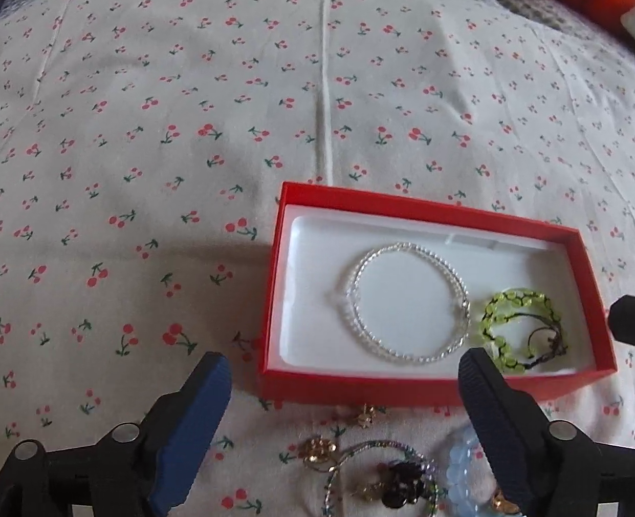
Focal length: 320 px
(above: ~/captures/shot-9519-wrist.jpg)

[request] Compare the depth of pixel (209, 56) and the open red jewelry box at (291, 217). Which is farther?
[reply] In terms of distance to the camera, between pixel (209, 56) and the open red jewelry box at (291, 217) the larger belongs to pixel (209, 56).
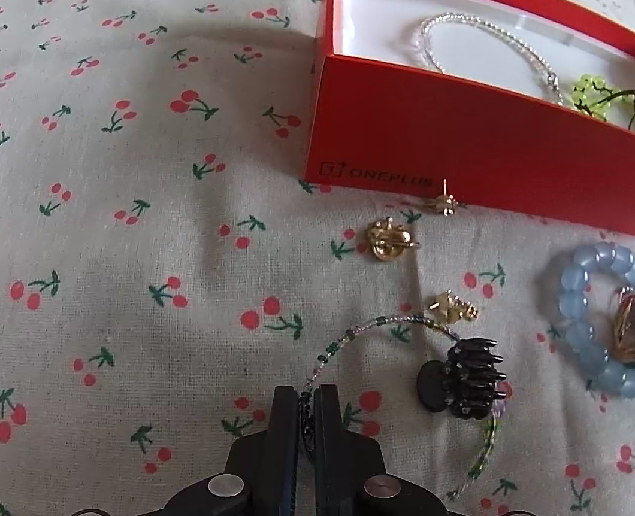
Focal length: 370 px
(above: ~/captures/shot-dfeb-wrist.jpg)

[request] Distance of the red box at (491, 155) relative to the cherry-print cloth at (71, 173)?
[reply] The direct distance between the cherry-print cloth at (71, 173) and the red box at (491, 155) works out to 15.2 cm.
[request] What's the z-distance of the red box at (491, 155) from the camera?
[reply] From the lens, the red box at (491, 155) is about 13.8 cm away.
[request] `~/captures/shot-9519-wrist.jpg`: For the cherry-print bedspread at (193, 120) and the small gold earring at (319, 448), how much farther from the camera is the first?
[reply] From the camera, the cherry-print bedspread at (193, 120) is more distant than the small gold earring at (319, 448) by 9.6 cm.
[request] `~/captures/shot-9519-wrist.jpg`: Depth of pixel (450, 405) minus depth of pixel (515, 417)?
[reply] The additional distance from the camera to pixel (450, 405), beyond pixel (515, 417), is 10.2 cm.
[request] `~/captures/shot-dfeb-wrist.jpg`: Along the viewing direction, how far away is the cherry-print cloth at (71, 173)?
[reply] From the lens, the cherry-print cloth at (71, 173) is about 14.5 cm away.
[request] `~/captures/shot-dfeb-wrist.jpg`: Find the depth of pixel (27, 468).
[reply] The estimated depth of pixel (27, 468) from the camera is 10.2 cm.
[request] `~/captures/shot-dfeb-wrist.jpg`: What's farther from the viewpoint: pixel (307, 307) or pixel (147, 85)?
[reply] Between pixel (307, 307) and pixel (147, 85), the one lying at greater depth is pixel (147, 85).
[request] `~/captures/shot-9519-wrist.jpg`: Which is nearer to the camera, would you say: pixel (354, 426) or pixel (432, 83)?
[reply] Between pixel (354, 426) and pixel (432, 83), the lens is nearest to pixel (354, 426).
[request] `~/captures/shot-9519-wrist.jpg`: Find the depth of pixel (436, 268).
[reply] The distance between the lens and pixel (436, 268) is 18.9 cm.
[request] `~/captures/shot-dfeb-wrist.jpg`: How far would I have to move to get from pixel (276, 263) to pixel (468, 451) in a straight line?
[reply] Going straight from pixel (276, 263) to pixel (468, 451) covers 8.5 cm.
